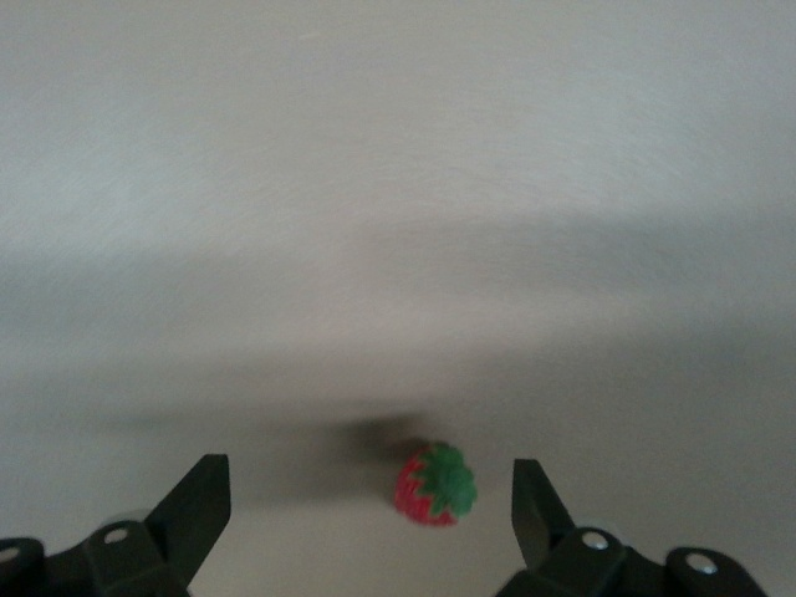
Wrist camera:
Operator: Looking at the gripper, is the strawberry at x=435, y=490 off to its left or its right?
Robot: right
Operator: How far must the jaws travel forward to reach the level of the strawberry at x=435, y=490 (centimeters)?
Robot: 1.5 centimeters or so.
